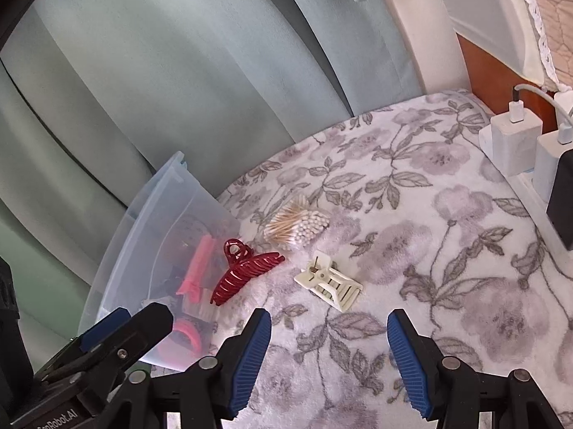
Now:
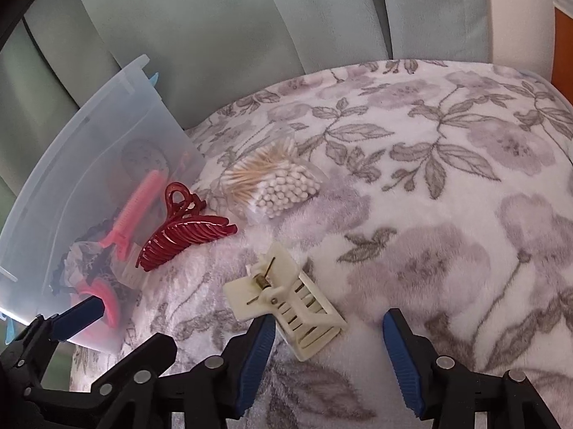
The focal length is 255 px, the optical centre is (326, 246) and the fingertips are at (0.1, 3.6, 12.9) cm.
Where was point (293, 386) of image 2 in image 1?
[341, 328]
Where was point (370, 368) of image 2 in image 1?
[380, 304]
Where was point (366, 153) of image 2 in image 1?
[351, 193]
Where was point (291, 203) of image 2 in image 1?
[314, 234]
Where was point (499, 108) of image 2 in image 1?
[430, 133]
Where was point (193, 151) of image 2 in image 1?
[229, 217]
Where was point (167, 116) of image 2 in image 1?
[207, 194]
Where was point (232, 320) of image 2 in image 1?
[295, 309]
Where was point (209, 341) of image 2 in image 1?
[283, 327]
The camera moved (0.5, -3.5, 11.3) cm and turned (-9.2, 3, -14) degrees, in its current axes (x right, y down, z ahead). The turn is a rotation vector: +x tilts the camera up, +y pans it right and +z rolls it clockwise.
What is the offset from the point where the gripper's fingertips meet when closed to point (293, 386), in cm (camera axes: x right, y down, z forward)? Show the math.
Match in image 1: (341, 328)
Lens distortion: too large to triangulate
Depth by eye ≈ 11.9 cm
Right of the camera ≈ -1.8 cm
Down from the camera ≈ 7.4 cm
From the fingertips = (right, down, depth) − fingertips = (-1.8, 7.4, 11.9) − (0.1, 3.6, 12.9) = (-1.9, 3.8, -1.0) cm
Would the fingertips close on that exact spot? no
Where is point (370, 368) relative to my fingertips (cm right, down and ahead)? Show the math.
Match in image 1: (380, 304)
Lens distortion: too large to triangulate
Depth by eye ≈ 11.1 cm
Right of the camera ≈ 2.1 cm
Down from the camera ≈ 5.9 cm
From the fingertips = (right, down, depth) − fingertips = (2.1, 5.9, 11.1) − (0.1, 3.6, 12.9) = (2.0, 2.3, -1.8) cm
Would the fingertips close on that exact spot? maybe
